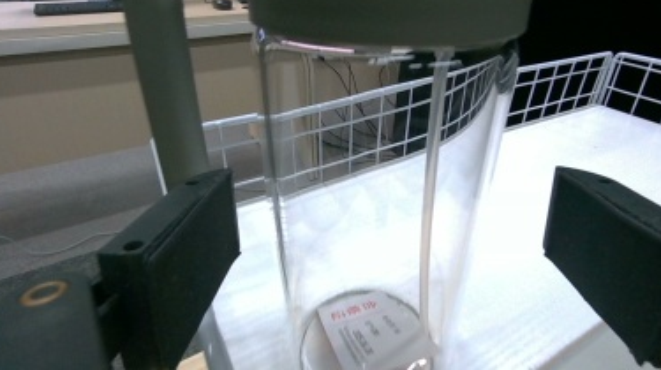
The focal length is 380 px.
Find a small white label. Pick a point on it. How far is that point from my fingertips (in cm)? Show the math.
Where the fingertips would meet: pixel (394, 184), depth ~ 11.4 cm
Small white label: pixel (378, 339), depth ~ 10.6 cm
Forward = object depth - fingertip depth = 10.6 - 11.4 = -0.8 cm
Right of the fingertips ~ -0.5 cm
Down from the fingertips ~ 4.3 cm
Total distance = sqrt(forward**2 + right**2 + down**2) = sqrt((-0.8)**2 + (-0.5)**2 + 4.3**2) = 4.4 cm
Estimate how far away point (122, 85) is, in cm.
121.9
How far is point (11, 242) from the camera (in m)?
1.365
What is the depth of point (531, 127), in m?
0.331
